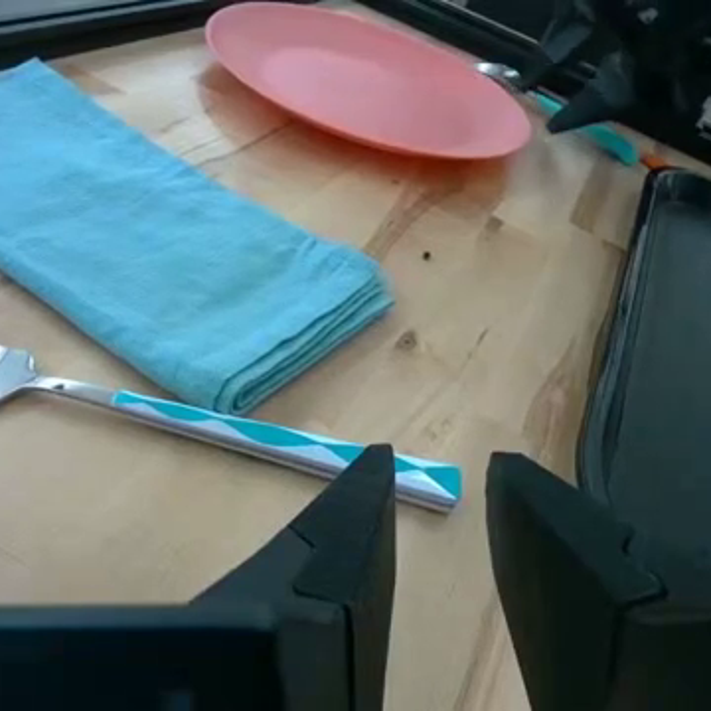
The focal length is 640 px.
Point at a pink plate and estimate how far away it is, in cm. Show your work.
Pixel: (360, 78)
Opposite edges: (206, 28), (528, 136)
Size in the image = √((528 - 206)² + (136 - 28)²) = 340 px
Physical size ≈ 19.7 cm
Depth = focal length · physical size / size in the image = 640 · 19.7 / 340 = 37.1 cm
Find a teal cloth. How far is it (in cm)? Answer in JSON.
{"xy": [214, 295], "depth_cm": 22.8}
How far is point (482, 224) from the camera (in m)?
0.310
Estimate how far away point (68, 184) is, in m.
0.245
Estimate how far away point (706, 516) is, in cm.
22.4
